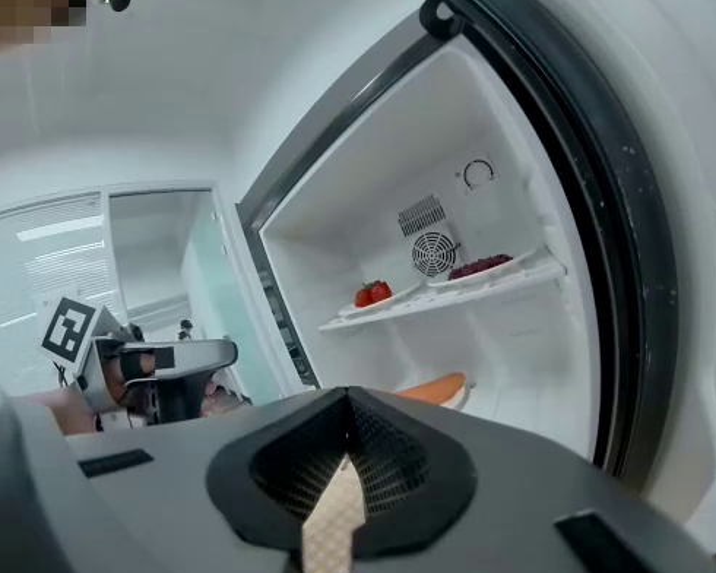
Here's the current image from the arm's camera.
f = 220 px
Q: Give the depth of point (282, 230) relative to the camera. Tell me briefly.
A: Point (282, 230) appears at a camera distance of 34.4 cm.
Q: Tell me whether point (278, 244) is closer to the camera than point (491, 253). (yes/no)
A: no
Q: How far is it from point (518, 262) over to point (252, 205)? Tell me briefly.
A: The straight-line distance between point (518, 262) and point (252, 205) is 216.5 cm.
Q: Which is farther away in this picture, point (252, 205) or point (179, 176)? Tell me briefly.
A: Between point (179, 176) and point (252, 205), the one that lies farther from the camera is point (252, 205).
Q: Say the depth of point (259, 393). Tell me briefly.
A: The estimated depth of point (259, 393) from the camera is 200.8 cm.
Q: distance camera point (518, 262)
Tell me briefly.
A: The z-distance from the camera to point (518, 262) is 19.0 cm.
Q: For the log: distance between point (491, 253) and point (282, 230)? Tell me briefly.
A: The distance from point (491, 253) to point (282, 230) is 33.2 cm.
